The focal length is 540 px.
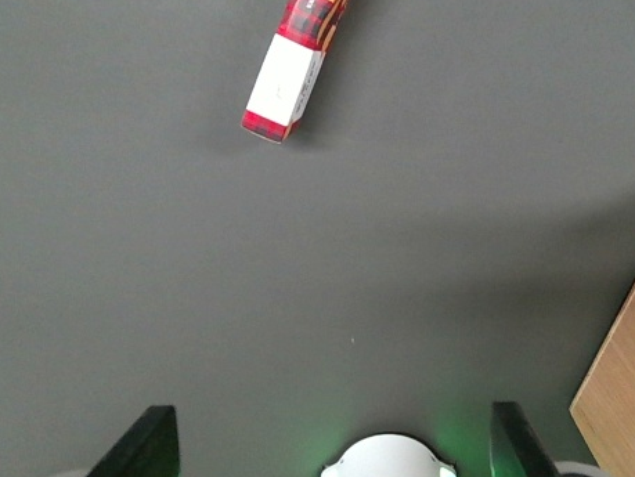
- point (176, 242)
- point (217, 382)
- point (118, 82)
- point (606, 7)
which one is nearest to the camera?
point (606, 7)

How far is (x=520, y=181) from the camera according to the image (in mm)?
593

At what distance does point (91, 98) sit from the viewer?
0.618 metres

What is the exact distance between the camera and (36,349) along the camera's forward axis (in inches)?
28.99

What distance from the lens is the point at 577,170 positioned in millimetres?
581

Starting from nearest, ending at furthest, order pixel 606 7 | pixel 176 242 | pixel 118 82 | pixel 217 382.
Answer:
pixel 606 7 → pixel 118 82 → pixel 176 242 → pixel 217 382

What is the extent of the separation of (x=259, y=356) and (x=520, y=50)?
18.96 inches

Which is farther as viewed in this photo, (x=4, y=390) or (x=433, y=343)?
(x=4, y=390)

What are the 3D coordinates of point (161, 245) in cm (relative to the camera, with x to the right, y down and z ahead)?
(-18.7, 0.8, 66.8)

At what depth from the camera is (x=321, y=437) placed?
73.8 cm

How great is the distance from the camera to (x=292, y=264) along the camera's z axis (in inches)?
25.90

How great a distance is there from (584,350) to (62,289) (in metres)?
0.663

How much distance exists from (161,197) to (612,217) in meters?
0.528

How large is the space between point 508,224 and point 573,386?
24.4cm

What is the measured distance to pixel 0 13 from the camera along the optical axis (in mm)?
598

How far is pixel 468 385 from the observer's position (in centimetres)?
68.7

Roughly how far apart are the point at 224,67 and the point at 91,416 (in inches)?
20.00

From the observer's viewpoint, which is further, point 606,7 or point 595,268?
point 595,268

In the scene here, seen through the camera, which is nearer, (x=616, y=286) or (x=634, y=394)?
(x=634, y=394)

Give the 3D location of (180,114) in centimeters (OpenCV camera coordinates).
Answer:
(-15.1, -13.9, 61.2)

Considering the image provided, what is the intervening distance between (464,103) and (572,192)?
16.4cm

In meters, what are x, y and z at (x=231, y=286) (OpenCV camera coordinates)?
(-0.104, 0.060, 0.676)

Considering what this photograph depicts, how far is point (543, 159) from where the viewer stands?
58.2 centimetres
